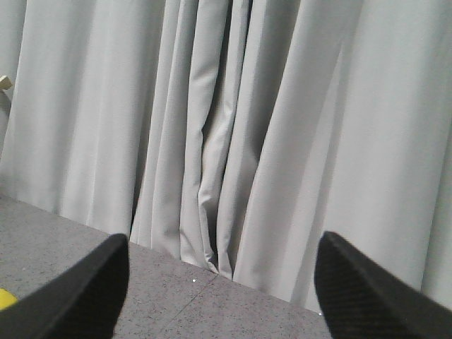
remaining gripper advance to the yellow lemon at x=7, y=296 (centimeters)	18.1
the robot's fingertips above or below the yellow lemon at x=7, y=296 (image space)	above
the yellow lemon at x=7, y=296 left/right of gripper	left
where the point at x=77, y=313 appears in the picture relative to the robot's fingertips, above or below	below
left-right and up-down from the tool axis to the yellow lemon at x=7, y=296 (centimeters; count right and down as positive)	[-21.8, 17.6]
